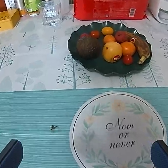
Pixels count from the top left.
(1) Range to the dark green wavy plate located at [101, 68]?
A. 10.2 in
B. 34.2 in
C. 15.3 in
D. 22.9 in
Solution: C. 15.3 in
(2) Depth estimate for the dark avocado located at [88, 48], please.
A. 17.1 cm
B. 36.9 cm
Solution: B. 36.9 cm
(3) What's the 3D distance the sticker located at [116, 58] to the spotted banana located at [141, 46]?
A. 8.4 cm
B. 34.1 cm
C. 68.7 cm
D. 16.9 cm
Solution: A. 8.4 cm
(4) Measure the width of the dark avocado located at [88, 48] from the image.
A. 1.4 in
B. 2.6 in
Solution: B. 2.6 in
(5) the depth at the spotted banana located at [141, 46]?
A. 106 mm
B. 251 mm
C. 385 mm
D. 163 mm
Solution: C. 385 mm
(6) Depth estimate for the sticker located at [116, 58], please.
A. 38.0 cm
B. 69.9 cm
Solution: A. 38.0 cm
